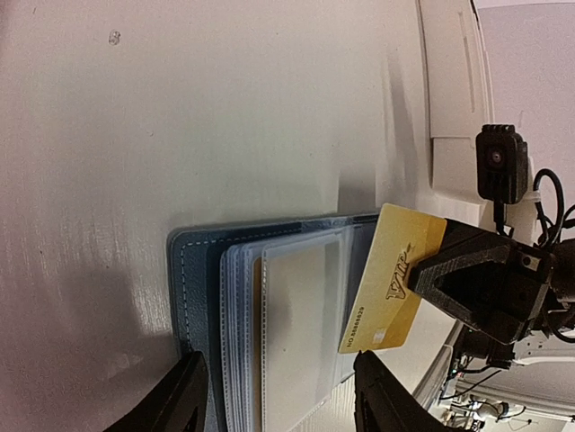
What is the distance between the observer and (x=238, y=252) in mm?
96

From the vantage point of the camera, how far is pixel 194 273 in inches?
3.65

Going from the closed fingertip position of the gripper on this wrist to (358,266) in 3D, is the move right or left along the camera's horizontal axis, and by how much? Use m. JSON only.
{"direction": "right", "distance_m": 0.042}

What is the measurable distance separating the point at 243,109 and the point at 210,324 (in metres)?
0.077

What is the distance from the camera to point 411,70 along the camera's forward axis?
238mm

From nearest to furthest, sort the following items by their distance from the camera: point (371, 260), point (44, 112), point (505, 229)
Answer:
point (44, 112), point (371, 260), point (505, 229)

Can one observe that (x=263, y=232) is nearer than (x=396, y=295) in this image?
Yes

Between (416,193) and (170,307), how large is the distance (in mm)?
224

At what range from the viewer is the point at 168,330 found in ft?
0.300

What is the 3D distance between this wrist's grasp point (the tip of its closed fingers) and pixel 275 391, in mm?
28

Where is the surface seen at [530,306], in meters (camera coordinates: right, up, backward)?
(0.164, -0.062, -0.147)

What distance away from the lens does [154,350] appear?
0.288 ft

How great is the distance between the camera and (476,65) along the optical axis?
233mm

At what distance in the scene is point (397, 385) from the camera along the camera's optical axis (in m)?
0.070

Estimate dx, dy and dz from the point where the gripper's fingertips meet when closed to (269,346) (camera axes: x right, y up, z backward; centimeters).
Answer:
(-0.4, 0.2, -1.5)

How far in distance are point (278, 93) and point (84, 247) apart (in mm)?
93

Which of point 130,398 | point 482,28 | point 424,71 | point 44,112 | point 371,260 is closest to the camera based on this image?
point 44,112

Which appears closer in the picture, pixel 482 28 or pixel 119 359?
pixel 119 359

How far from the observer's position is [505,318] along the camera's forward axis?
0.157m

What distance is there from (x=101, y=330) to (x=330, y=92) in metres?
0.143

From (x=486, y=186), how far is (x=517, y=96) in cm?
62.6

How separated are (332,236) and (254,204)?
40 millimetres

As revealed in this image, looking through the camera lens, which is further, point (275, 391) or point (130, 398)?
point (275, 391)

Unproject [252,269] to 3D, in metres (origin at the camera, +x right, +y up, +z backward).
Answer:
(-0.009, -0.019, -0.099)

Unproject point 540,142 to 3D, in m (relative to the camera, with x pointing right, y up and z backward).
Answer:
(0.620, 0.162, -0.532)

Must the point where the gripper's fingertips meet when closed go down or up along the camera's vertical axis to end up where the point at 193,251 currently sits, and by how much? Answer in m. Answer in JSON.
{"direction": "up", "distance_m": 0.040}

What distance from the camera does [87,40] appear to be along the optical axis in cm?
6.5
